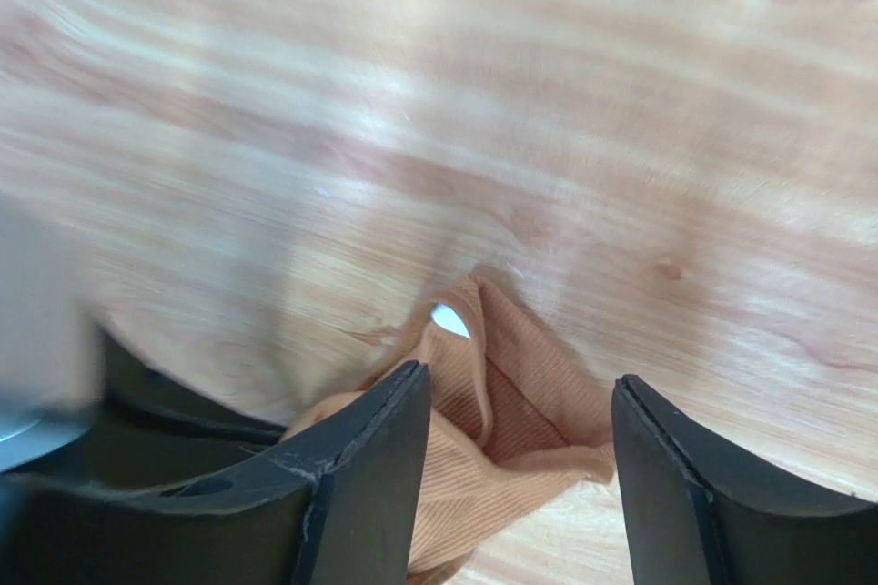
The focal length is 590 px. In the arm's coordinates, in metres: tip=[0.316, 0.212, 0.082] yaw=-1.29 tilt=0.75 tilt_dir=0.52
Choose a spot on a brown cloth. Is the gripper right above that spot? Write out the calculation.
Brown cloth: pixel (518, 438)
Going straight down, the gripper lands at: (560, 334)
Offset right in the image ≈ -0.014 m
Offset up in the image ≈ -0.039 m
Image right, in the arm's axes = (cos(yaw), sin(yaw)) = (cos(-1.29), sin(-1.29)) = (0.277, -0.961)
Image up, in the arm's axes = (-sin(yaw), cos(yaw)) = (0.961, 0.277)
Move = offset right × image right + offset up × image up = -0.014 × (0.277, -0.961) + (-0.039) × (0.961, 0.277) = (-0.041, 0.003) m
New position = tip + move = (0.316, 0.212) + (-0.041, 0.003) = (0.275, 0.215) m
Distance to move = √((-0.041)² + 0.003²) = 0.041 m
Lined up (within 0.02 m)? 0.041 ≥ 0.02, so no
